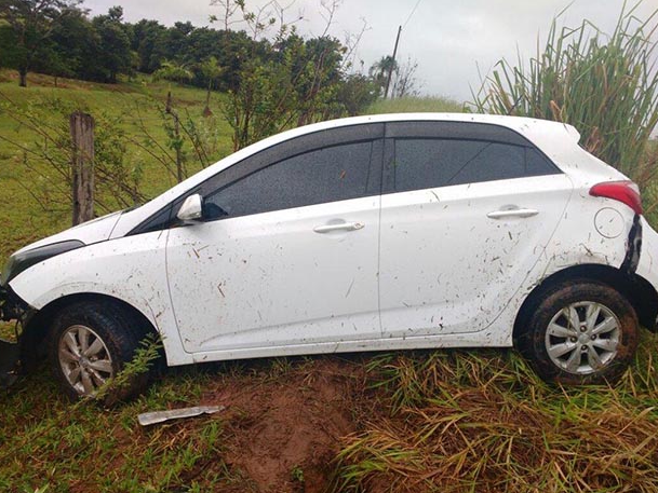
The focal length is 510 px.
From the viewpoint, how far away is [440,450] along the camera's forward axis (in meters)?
2.45

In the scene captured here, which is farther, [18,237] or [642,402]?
[18,237]

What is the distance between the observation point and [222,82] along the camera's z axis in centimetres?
547

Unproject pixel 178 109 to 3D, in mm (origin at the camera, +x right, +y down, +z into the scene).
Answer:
(-1543, -1410, 5225)

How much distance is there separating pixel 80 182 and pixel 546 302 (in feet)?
13.2

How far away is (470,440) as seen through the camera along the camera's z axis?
247cm

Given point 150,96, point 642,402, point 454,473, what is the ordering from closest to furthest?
point 454,473
point 642,402
point 150,96

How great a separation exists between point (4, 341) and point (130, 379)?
51.1 inches

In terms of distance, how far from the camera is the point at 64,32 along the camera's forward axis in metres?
22.7

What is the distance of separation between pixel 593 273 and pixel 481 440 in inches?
45.3

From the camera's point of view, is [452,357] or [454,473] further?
[452,357]

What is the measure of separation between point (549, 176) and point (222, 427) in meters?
2.23

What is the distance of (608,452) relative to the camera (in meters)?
2.32

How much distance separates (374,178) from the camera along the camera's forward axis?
285cm

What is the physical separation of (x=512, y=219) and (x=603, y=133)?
7.51ft

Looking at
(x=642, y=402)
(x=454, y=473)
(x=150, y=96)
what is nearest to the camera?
(x=454, y=473)

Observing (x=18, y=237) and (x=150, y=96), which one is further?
(x=18, y=237)

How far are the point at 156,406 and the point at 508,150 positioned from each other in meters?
2.48

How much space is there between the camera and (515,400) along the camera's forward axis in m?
2.72

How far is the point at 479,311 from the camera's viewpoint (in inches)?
110

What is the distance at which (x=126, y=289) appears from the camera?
291cm

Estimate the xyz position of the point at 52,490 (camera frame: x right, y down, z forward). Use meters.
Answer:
(-1.31, 1.15, 2.40)

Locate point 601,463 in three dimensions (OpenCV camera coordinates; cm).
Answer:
(119, 95, 223)
